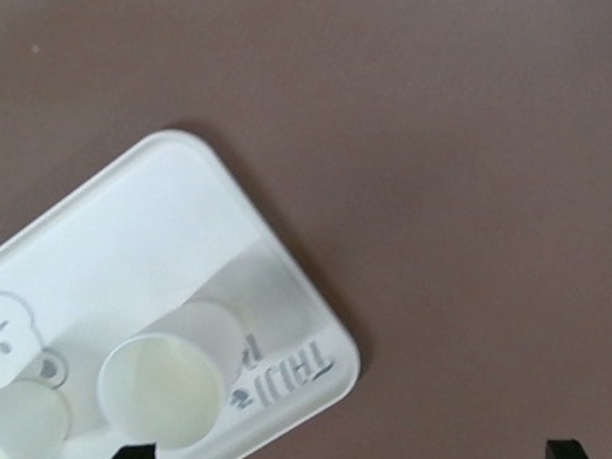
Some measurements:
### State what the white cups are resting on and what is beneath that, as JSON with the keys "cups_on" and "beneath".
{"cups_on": "white tray", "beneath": "brown surface"}

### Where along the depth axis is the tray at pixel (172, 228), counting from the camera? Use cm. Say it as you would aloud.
Forty-six centimetres

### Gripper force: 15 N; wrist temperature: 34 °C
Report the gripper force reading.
15 N

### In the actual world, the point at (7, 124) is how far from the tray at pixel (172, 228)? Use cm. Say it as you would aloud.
Thirteen centimetres

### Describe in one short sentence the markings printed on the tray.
It has grey lettering and part of a cartoon-like line drawing.

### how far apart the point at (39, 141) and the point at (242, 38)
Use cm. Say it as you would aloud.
Sixteen centimetres

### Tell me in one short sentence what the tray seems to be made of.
The tray seems to be made of plastic.

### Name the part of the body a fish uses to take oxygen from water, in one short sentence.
A fish uses its gills to take oxygen from water.

